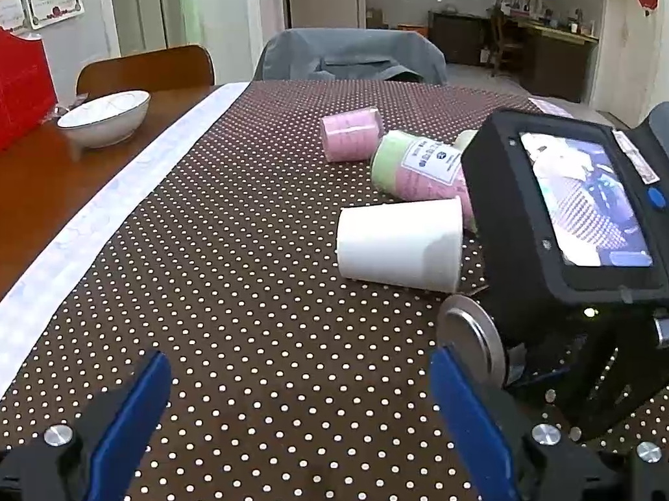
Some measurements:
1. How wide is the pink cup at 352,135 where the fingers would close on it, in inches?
Probably around 3 in.
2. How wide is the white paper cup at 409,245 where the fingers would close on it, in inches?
Probably around 2 in.
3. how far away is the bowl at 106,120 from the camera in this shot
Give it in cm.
Depth: 53 cm.
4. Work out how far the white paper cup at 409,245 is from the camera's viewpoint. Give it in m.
It's 0.26 m away.
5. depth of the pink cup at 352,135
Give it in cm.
The pink cup at 352,135 sits about 43 cm away.
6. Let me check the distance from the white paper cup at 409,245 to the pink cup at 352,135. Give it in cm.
Looks like 22 cm.
